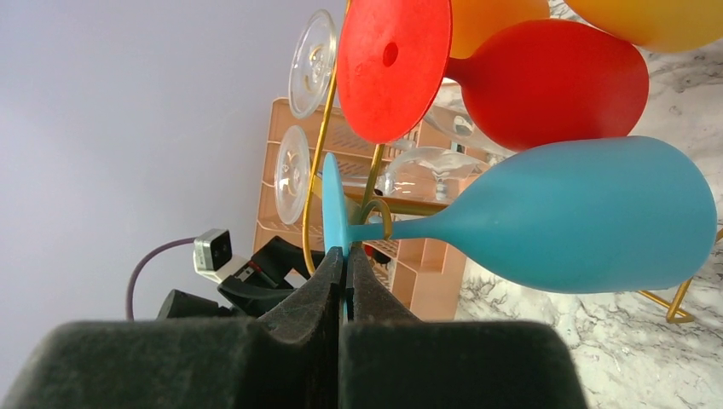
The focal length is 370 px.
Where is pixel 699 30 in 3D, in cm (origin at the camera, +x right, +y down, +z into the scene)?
(16.6, -8.7, 18.1)

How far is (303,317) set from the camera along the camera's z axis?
0.079 m

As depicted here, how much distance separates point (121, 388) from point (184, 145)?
0.801m

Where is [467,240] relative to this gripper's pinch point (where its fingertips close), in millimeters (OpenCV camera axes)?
(52, -3, 18)

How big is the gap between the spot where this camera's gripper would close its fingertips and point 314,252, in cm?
38.0

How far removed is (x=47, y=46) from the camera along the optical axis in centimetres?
63.7

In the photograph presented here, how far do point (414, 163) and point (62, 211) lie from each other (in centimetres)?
70.6

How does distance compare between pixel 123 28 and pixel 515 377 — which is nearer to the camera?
pixel 515 377

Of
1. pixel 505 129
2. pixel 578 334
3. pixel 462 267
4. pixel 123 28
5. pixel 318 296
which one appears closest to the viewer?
pixel 318 296

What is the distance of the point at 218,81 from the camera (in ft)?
2.466

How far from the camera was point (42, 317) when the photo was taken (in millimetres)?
686

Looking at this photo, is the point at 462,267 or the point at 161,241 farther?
the point at 161,241

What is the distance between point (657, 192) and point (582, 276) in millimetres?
46

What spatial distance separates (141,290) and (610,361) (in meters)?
0.795

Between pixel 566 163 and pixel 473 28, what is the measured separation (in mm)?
137

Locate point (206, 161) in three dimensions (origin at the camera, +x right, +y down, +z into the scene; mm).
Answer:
(-324, -93, 762)

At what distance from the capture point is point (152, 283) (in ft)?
2.464

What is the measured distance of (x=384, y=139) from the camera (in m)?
0.159

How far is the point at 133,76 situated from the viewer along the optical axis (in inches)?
27.25

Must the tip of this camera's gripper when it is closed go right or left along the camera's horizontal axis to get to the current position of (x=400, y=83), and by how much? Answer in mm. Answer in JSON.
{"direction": "right", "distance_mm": 20}

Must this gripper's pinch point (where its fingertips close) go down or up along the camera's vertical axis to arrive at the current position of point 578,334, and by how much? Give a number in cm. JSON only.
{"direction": "down", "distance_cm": 12.5}

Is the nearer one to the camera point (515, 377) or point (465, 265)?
point (515, 377)

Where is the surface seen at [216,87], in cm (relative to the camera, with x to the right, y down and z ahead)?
(-30.0, -24.3, 75.1)

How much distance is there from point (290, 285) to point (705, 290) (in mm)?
428

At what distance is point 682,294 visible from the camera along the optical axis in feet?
1.021

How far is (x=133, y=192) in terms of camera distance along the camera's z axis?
71.7 cm

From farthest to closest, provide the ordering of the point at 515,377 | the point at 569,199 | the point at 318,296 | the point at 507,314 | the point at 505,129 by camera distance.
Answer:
the point at 507,314 → the point at 505,129 → the point at 569,199 → the point at 318,296 → the point at 515,377
